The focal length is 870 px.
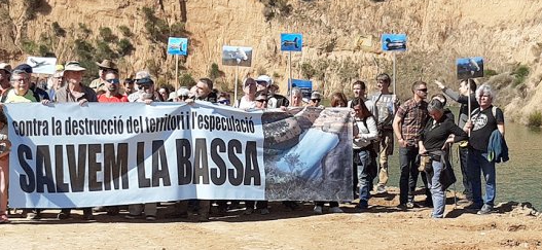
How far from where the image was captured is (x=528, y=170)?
19.2 metres

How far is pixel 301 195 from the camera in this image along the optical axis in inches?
464

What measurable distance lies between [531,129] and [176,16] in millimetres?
28447

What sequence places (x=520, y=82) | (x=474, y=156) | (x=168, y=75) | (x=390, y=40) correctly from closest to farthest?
1. (x=474, y=156)
2. (x=390, y=40)
3. (x=520, y=82)
4. (x=168, y=75)

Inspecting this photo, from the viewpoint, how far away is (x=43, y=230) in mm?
9984

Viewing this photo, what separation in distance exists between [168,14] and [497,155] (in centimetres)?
4442

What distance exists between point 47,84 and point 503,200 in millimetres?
7719

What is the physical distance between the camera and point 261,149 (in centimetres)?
1155

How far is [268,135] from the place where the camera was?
1164cm

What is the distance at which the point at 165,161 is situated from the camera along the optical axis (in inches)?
435

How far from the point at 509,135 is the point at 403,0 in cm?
2911

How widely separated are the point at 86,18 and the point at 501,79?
2443 centimetres

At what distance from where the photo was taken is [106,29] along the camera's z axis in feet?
170

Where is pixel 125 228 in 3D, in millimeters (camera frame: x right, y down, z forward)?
(-1706, 1222, 10245)

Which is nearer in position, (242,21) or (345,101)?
(345,101)

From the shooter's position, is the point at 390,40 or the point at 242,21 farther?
the point at 242,21

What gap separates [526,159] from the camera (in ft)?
70.0

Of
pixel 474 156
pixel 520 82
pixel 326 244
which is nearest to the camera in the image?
pixel 326 244

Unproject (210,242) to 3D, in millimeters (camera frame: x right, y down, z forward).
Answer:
(-669, 1290, 9602)

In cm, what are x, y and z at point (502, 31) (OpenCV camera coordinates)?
(1389, -562, 5281)

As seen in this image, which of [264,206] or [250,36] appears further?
[250,36]

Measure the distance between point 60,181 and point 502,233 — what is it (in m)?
5.45

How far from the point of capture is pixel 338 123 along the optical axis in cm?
1208
